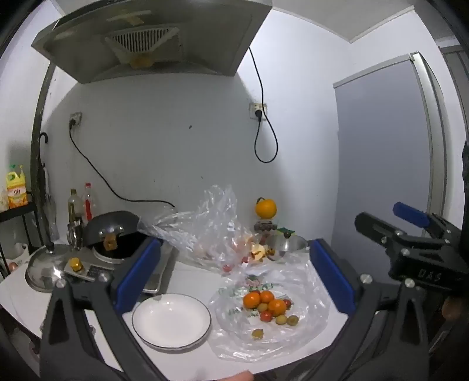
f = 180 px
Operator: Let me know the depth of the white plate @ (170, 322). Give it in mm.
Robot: 308
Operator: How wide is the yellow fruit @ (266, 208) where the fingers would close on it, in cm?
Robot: 9.6
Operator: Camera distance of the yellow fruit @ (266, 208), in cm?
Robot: 77.6
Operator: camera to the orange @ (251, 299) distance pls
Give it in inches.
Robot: 14.9
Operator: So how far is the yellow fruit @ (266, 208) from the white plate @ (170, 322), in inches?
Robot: 23.3
